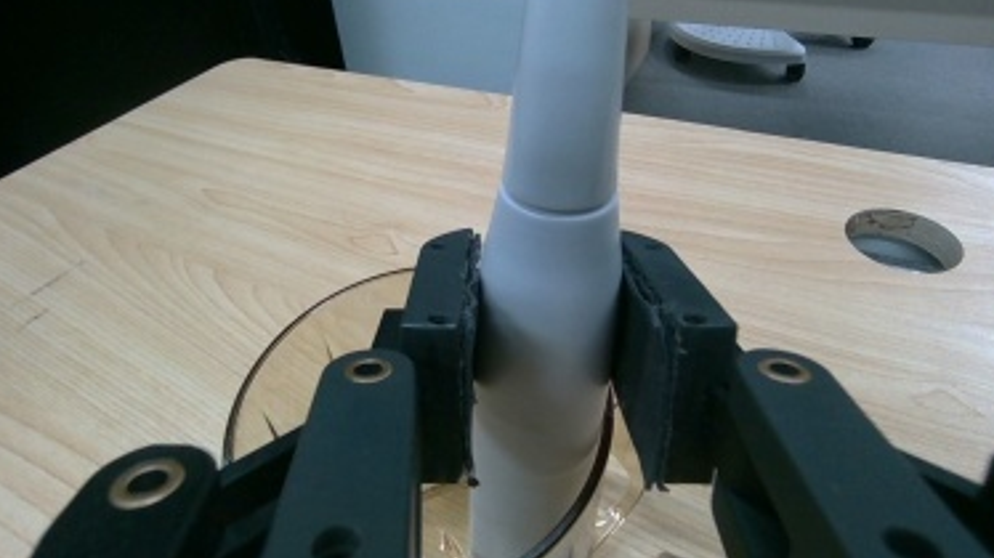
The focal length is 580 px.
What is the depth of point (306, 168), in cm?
38.2
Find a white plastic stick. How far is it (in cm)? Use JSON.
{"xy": [551, 248], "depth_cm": 8.4}
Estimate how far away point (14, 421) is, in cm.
24.4
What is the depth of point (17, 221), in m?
0.36
